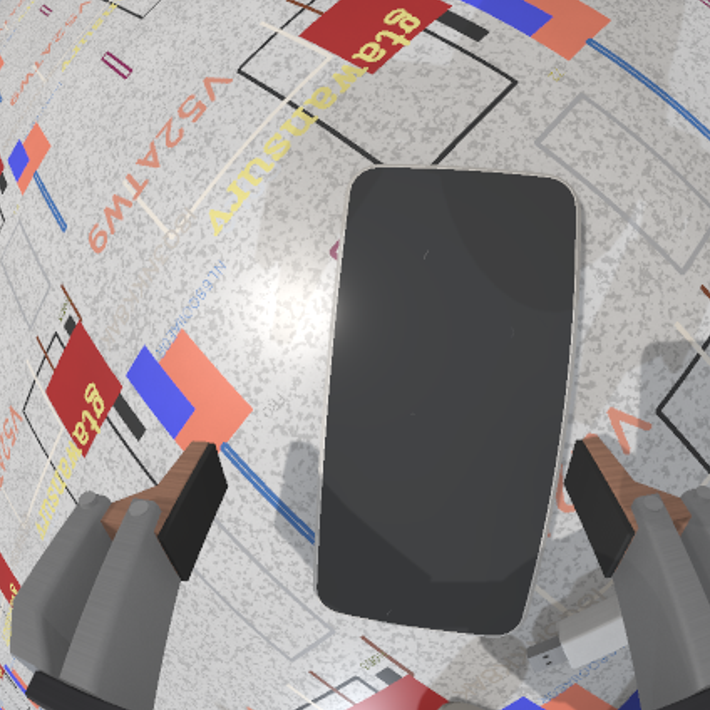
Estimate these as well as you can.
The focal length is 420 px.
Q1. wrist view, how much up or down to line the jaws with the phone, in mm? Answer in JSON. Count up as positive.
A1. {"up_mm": 12}

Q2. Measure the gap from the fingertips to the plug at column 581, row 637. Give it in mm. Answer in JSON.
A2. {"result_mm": 83}

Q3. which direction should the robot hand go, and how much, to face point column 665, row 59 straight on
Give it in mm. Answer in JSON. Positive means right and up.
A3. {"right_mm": 102, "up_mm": 124}

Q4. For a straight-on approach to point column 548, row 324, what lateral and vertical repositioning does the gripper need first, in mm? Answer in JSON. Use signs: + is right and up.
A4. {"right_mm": 41, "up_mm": 31}

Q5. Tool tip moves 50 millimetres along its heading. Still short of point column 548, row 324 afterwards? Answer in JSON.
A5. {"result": false}

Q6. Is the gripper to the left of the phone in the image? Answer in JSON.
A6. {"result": true}

